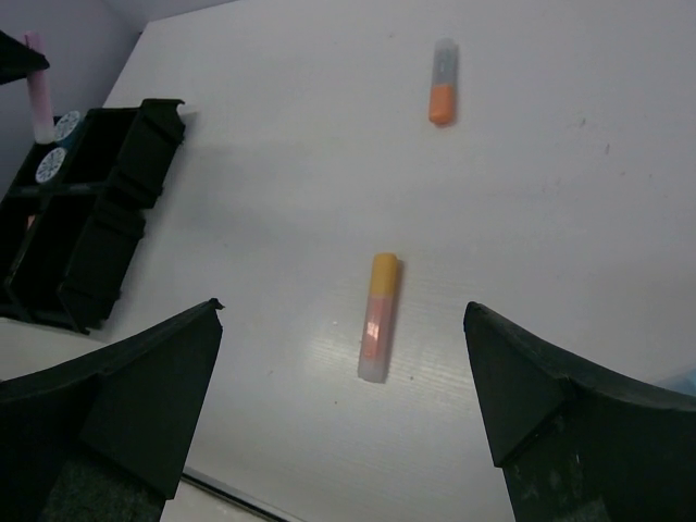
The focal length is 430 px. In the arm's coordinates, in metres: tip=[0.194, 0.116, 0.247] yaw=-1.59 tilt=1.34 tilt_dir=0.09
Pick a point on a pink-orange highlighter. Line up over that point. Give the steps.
Pink-orange highlighter: pixel (373, 363)
Spot straight below the gripper: (474, 396)
Gap right in the picture ≈ -0.082 m
Gap up in the picture ≈ 0.031 m
Picture right, in the arm's axes = (cos(yaw), sin(yaw)) = (cos(-1.59), sin(-1.59)) = (-0.019, -1.000)
Picture up, in the arm's axes = (-sin(yaw), cos(yaw)) = (1.000, -0.019)
Move = gap right × picture right + gap up × picture up = -0.082 × (-0.019, -1.000) + 0.031 × (1.000, -0.019) = (0.033, 0.081) m
Goal = tip + move = (0.194, 0.116) + (0.033, 0.081) = (0.227, 0.197) m
Distance to move = √(0.033² + 0.081²) = 0.087 m
Already lined up (within 0.02 m)? 0.087 ≥ 0.02, so no
